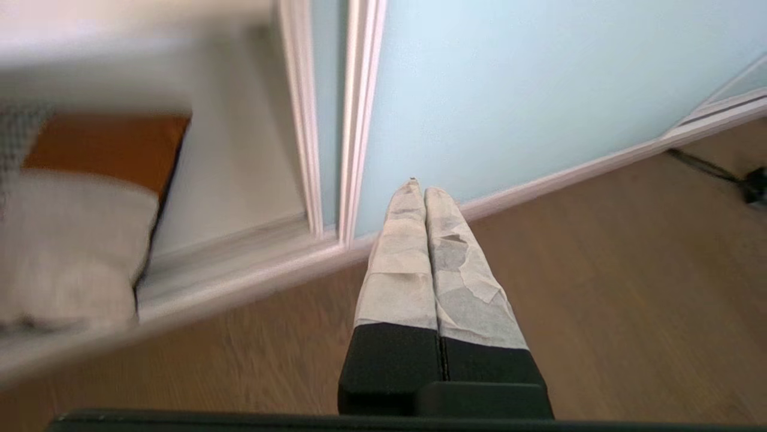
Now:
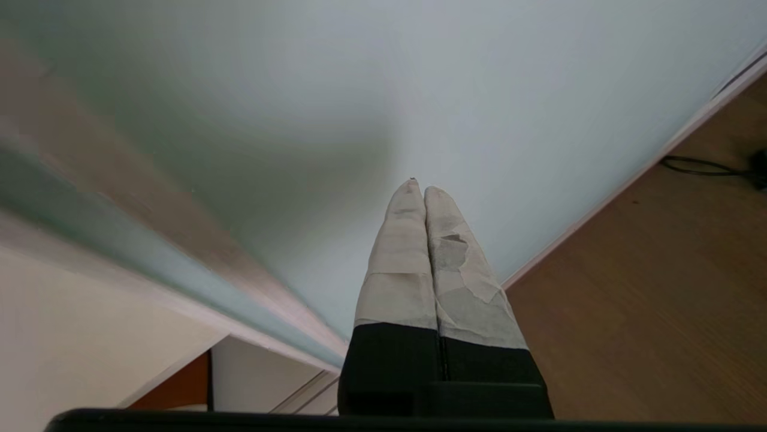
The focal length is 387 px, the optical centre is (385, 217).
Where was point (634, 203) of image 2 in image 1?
[633, 178]
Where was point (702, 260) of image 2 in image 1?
[679, 245]
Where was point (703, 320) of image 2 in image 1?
[664, 296]
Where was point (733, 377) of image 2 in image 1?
[676, 350]
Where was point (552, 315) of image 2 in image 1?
[526, 248]
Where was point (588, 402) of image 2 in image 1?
[538, 333]
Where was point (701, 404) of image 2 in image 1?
[642, 364]
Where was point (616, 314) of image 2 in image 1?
[588, 266]
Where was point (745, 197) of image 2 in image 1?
[734, 206]
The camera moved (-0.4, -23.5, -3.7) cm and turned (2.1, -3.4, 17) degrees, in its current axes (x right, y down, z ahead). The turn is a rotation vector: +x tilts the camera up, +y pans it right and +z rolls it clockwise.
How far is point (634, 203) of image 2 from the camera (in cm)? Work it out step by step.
In image 1: (633, 178)
Lens distortion: small
Without the rotation = (633, 178) rotated by (-2.1, 3.4, -17) degrees = (643, 114)
Parallax in y = 114 − 203 = -89 px
Pixels from centre = 114 − 217 = -103 px
Depth = (focal length × move down − pixels from centre × move ahead) ÷ parallax = (387 × (-23.5) − (-103) × (-3.7)) ÷ (-89) = (-9094.5 − 381.1) ÷ (-89) = -9475.6 ÷ (-89) = 106.5 cm
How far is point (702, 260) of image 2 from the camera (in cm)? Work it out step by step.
In image 1: (679, 245)
Lens distortion: small
Without the rotation = (679, 245) rotated by (-2.1, 3.4, -17) degrees = (714, 166)
Parallax in y = 166 − 260 = -94 px
Pixels from centre = 166 − 217 = -51 px
Depth = (focal length × move down − pixels from centre × move ahead) ÷ parallax = (387 × (-23.5) − (-51) × (-3.7)) ÷ (-94) = (-9094.5 − 188.7) ÷ (-94) = -9283.2 ÷ (-94) = 98.8 cm
